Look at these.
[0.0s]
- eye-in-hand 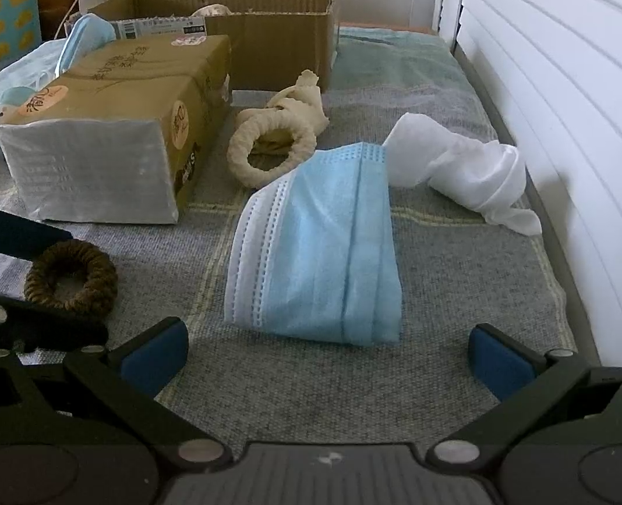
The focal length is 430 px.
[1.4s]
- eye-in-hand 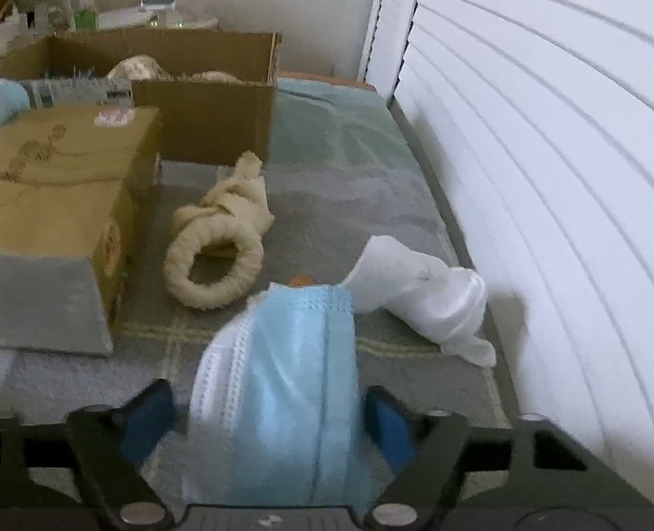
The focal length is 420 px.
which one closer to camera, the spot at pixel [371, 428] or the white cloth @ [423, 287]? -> The spot at pixel [371, 428]
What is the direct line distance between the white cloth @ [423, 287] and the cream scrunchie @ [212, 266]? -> About 10.3 centimetres
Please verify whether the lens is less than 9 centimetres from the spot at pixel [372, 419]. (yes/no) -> No
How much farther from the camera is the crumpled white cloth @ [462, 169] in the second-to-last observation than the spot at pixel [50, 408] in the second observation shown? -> 5.6 centimetres
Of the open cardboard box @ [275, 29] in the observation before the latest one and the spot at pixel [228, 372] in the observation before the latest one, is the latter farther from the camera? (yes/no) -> No
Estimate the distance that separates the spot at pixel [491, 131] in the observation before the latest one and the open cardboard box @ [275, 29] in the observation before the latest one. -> About 16.9 centimetres
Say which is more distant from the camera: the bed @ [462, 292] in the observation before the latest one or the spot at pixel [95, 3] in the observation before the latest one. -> The spot at pixel [95, 3] in the observation before the latest one
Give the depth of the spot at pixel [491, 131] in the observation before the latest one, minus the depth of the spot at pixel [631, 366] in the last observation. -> 14.6 centimetres
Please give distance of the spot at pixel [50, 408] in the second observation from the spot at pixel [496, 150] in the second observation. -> About 28.2 centimetres
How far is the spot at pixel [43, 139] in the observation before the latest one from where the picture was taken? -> About 17.1 centimetres
